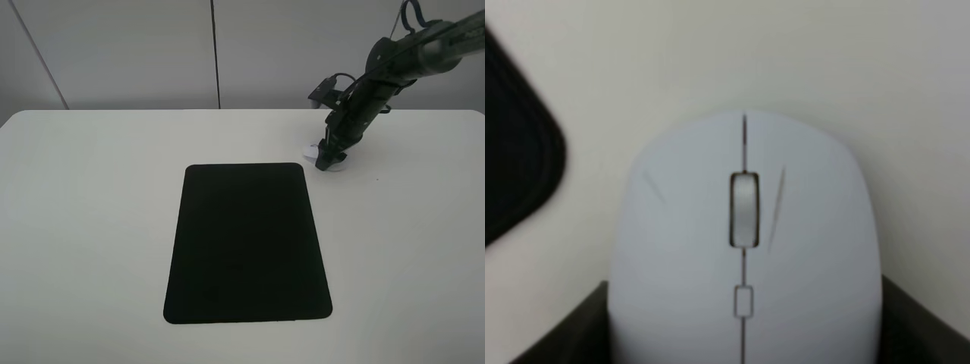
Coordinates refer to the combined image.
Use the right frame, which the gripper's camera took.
Query: distance the spot at pixel (891, 74) and the mouse at (742, 228)
Measure in inches. Roughly is fine. Return JSON.
Result: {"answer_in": 2}
Query: Range to the mouse at (742, 228), in inches? Roughly is fine. Return JSON.
Result: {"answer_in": 4}
Query: Please estimate how far the spot at pixel (863, 49) lies from the spot at pixel (641, 44). Measure in inches. Roughly is fine. Return JSON.
Result: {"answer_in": 2}
Query: Report the depth value at the spot at pixel (563, 241). Measure in inches. Roughly is fine. Return JSON.
Result: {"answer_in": 5}
